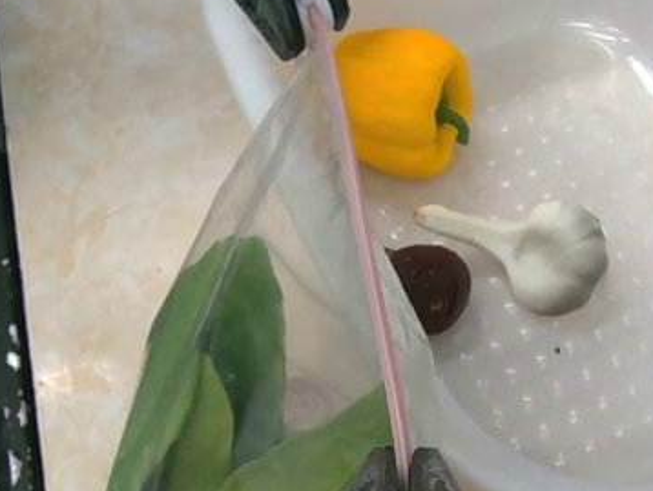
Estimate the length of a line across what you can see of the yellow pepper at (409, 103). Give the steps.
Real size ≈ 8.0 cm
Opposite edges: (396, 29), (424, 178)
Apparent size = √((424 − 396)² + (178 − 29)²) = 152 px
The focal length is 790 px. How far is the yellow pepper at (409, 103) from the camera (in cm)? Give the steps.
Depth = focal length × real size ÷ apparent size = 790 × 8.0 ÷ 152 = 41.6 cm
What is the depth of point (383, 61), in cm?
41.8
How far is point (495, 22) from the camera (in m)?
0.49
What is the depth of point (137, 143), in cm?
48.7
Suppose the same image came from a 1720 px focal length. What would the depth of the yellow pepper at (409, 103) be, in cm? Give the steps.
Depth = focal length × real size ÷ apparent size = 1720 × 8.0 ÷ 152 = 90.5 cm
